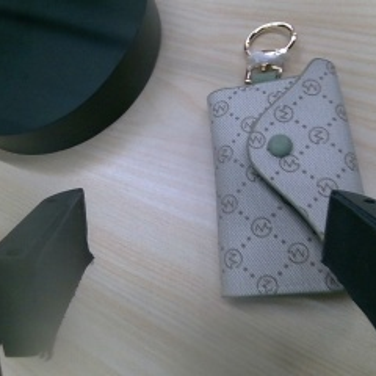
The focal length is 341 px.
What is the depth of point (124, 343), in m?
0.164
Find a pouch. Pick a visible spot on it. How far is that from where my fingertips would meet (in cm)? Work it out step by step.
Where the fingertips would meet: pixel (201, 213), depth: about 11.2 cm
Pouch: pixel (286, 188), depth: about 13.9 cm
Forward = object depth - fingertip depth = 13.9 - 11.2 = 2.7 cm
Right of the fingertips: about 3.7 cm
Down from the fingertips: about -0.8 cm
Straight-line distance = sqrt(forward^2 + right^2 + down^2) = sqrt(2.7^2 + 3.7^2 + (-0.8)^2) = 4.6 cm
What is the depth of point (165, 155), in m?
0.188
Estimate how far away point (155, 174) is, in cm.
18.6
